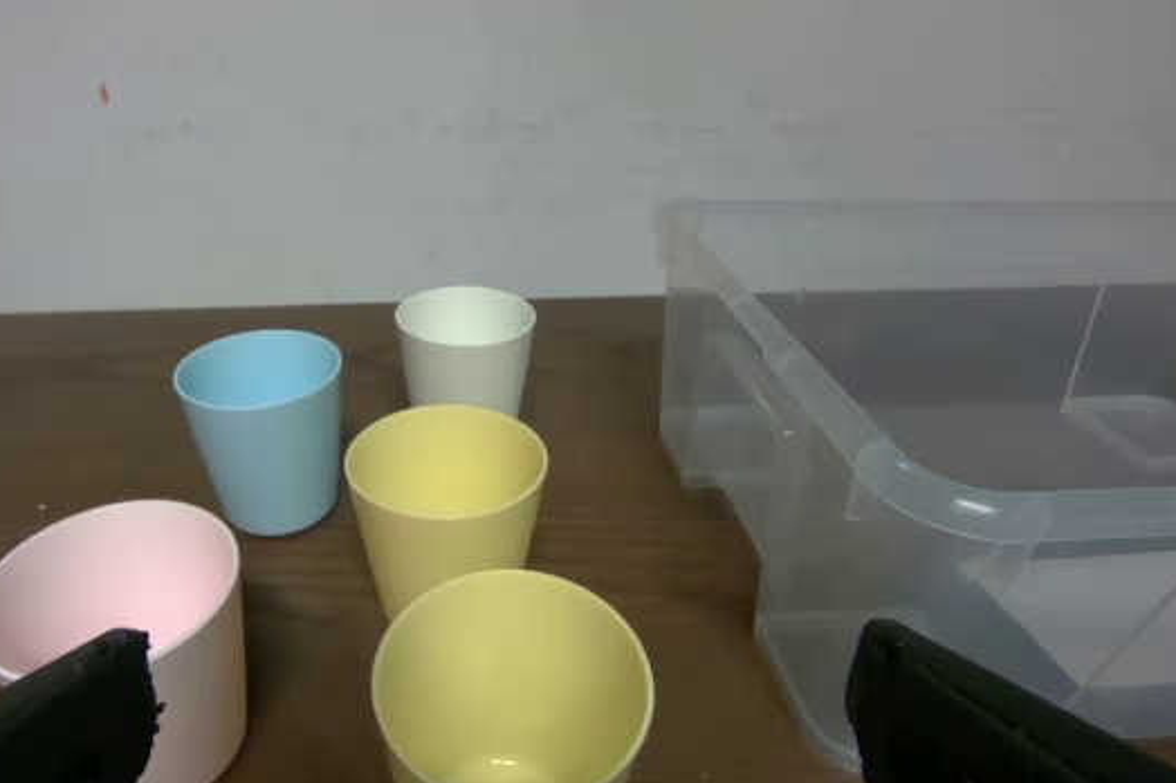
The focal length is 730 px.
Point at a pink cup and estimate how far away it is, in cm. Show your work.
Location: (131, 568)
Opposite edges: (36, 535), (245, 726)
Size in the image = sqrt((245 - 36)^2 + (726 - 535)^2) = 283 px
Real size ≈ 9.5 cm
Distance from the camera = focal length * real size / size in the image = 730 * 9.5 / 283 = 24.5 cm
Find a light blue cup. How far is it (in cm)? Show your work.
Location: (254, 382)
Opposite edges: (256, 333), (256, 532)
Size in the image = 532 - 333 = 199 px
Real size ≈ 9.8 cm
Distance from the camera = focal length * real size / size in the image = 730 * 9.8 / 199 = 35.9 cm
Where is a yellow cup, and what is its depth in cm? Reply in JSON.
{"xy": [445, 463], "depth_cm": 31.8}
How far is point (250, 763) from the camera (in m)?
0.258
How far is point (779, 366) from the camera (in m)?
0.242
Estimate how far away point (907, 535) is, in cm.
19.8
